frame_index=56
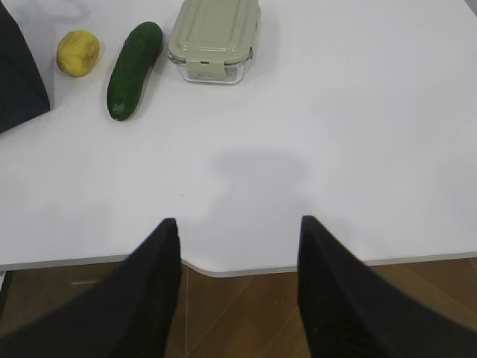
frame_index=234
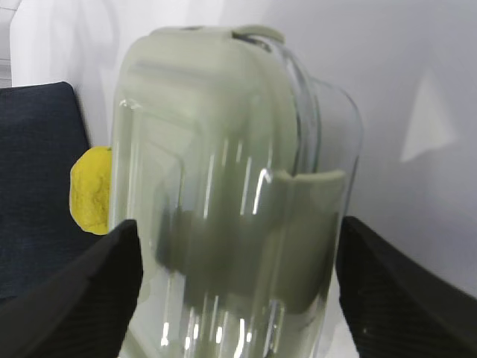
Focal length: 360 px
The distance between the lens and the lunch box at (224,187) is 0.098 metres.
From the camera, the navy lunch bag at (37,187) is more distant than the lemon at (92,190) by 0.047 metres.
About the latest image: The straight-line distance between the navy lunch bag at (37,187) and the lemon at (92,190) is 0.080 metres.
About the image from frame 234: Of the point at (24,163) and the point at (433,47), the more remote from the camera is the point at (24,163).
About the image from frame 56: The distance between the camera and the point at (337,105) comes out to 0.451 metres.
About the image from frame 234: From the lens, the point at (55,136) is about 0.344 metres away.
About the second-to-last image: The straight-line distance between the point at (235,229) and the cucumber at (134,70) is 0.238 metres.
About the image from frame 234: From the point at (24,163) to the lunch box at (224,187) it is 0.281 metres.
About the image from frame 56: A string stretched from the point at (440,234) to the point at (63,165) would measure 0.403 metres.
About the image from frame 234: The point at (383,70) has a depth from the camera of 0.124 metres.
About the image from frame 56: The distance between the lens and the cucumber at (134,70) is 0.454 metres.
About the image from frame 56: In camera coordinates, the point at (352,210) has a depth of 0.374 metres.
